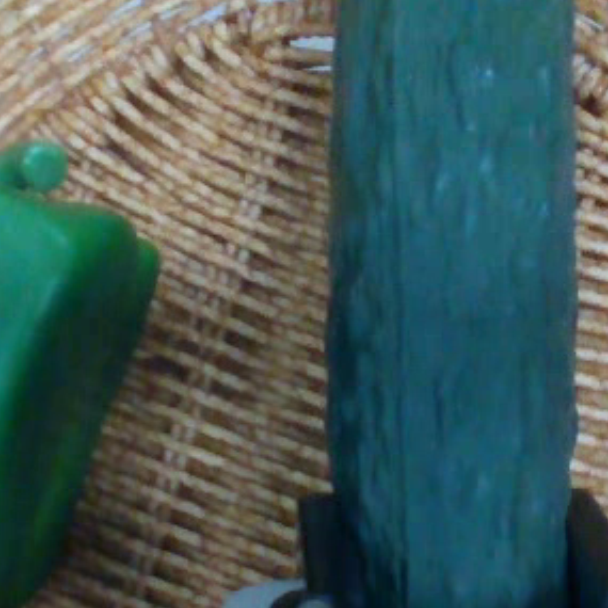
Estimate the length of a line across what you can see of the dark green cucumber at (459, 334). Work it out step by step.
True size ≈ 3.3 cm
Opposite edges: (329, 334), (572, 334)
Apparent size = 572 - 329 = 243 px
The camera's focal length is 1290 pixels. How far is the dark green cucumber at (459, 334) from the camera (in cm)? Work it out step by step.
Depth = focal length · true size / apparent size = 1290 · 3.3 / 243 = 17.5 cm
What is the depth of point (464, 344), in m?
0.17
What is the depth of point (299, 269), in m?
0.24
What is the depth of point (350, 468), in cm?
17.5
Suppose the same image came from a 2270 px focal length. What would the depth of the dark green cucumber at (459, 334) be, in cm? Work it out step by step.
Depth = focal length · true size / apparent size = 2270 · 3.3 / 243 = 30.8 cm
